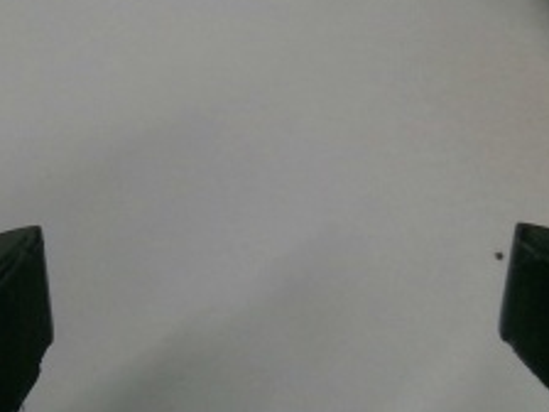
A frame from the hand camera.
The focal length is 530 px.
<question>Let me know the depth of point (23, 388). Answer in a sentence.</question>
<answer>The camera is separated from point (23, 388) by 7.9 cm.</answer>
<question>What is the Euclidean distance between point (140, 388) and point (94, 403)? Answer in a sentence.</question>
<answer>Point (140, 388) and point (94, 403) are 1.2 cm apart.</answer>
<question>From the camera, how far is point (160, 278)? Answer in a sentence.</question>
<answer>The z-distance from the camera to point (160, 278) is 15.3 cm.</answer>
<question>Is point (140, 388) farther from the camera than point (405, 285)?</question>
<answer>No.</answer>
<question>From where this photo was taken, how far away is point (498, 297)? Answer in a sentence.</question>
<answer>In this image, the depth of point (498, 297) is roughly 17.1 cm.</answer>
